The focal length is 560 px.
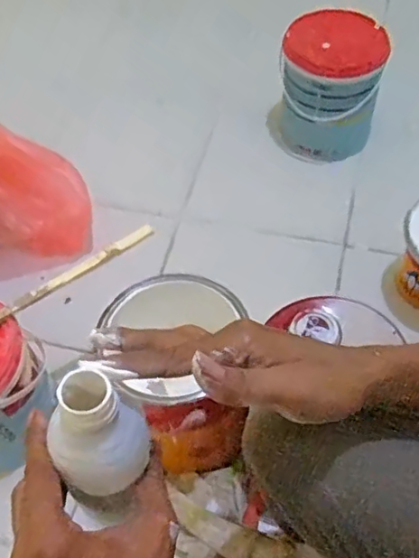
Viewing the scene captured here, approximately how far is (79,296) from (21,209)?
172 mm

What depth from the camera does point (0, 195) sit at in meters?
0.966

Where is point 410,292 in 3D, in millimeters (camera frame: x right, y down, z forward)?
(341, 22, 936)

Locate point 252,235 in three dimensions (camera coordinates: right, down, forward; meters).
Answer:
(0.084, -0.082, 1.103)

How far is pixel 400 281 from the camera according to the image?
956 millimetres

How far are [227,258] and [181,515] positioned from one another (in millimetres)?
538

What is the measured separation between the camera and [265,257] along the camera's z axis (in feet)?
3.662

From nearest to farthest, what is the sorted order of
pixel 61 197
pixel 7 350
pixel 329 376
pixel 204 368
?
1. pixel 204 368
2. pixel 329 376
3. pixel 7 350
4. pixel 61 197

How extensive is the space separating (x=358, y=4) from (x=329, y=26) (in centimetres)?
82.8

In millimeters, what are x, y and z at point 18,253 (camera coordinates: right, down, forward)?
(-328, -40, 1010)

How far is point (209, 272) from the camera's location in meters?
1.122

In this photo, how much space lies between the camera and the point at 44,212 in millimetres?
1010

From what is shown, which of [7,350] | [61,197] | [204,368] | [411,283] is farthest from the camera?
[61,197]

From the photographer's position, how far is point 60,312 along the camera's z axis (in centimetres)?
97.9

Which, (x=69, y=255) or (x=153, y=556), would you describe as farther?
(x=69, y=255)

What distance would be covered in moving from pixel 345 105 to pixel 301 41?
0.146 m

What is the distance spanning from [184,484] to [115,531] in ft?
1.438

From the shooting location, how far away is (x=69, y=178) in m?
1.024

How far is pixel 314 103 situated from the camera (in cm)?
108.3

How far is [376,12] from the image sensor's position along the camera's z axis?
5.941 feet

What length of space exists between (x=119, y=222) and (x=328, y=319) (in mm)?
555

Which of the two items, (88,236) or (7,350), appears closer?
(7,350)

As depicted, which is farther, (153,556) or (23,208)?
(23,208)
